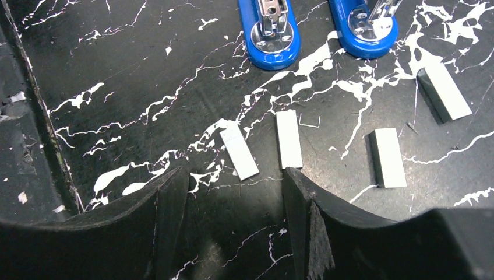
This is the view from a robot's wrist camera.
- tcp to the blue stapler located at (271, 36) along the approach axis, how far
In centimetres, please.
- 7.8 centimetres
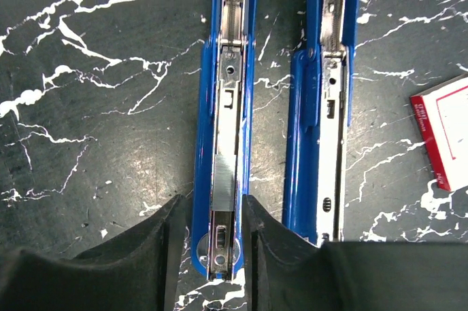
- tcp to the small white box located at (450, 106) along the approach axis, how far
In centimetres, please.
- 6.4 centimetres
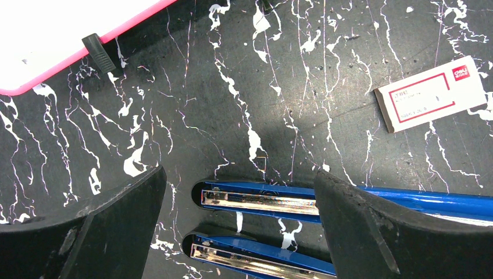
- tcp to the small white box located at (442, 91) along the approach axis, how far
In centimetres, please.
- 7.1 centimetres
